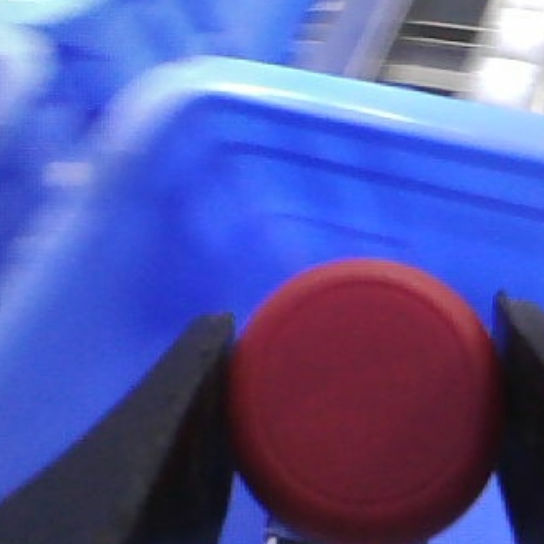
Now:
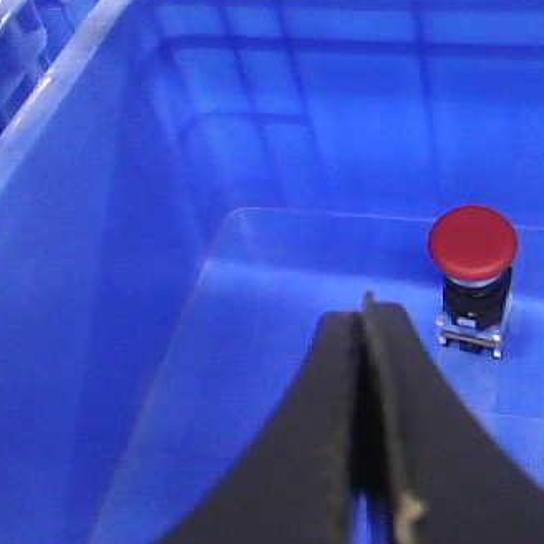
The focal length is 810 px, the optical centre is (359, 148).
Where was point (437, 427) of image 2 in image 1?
on the gripper
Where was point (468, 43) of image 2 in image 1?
out of view
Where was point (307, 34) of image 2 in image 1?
[409, 175]
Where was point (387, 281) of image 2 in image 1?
hidden
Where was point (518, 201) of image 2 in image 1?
out of view
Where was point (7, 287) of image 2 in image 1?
out of view
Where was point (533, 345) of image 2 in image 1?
out of view
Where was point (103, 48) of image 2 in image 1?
[116, 201]
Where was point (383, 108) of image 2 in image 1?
[517, 260]
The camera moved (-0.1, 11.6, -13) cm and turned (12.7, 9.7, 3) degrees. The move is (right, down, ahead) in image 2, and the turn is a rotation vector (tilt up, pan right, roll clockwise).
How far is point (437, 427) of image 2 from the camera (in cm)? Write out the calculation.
Same point in image 1: it moves with the camera, so can't triangulate
Depth by eye ≈ 8.2 cm
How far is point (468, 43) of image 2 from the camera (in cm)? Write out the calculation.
Same point in image 1: out of view, so can't triangulate
Depth by eye ≈ 35.5 cm
